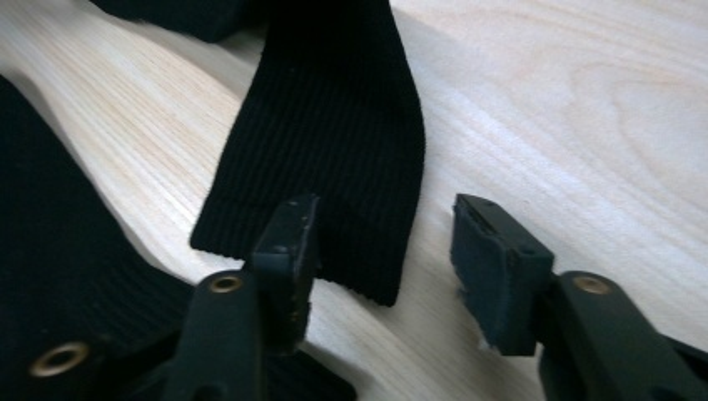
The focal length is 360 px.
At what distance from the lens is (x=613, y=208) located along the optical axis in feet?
0.345

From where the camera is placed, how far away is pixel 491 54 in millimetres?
124

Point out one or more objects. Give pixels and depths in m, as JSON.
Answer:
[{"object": "dark mass", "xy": [67, 251], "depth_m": 0.139}]

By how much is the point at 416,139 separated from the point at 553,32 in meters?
0.061

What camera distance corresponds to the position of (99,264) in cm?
13.5

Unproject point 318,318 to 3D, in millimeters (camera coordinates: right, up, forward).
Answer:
(-11, -38, 117)

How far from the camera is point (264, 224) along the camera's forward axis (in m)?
0.110

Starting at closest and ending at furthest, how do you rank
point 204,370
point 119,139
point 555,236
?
point 204,370 < point 555,236 < point 119,139

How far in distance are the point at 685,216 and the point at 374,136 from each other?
0.295 feet

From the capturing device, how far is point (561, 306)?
2.42 inches

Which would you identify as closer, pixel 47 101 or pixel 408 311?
pixel 408 311

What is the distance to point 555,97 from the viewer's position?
0.380ft

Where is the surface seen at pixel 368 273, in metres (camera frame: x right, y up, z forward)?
(0.004, -0.019, 0.097)

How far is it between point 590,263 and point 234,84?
13.9 cm

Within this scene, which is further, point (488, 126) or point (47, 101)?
point (47, 101)

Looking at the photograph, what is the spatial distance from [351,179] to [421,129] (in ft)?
0.097

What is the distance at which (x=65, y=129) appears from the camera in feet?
0.527

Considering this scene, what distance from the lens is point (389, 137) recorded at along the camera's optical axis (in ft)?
0.353
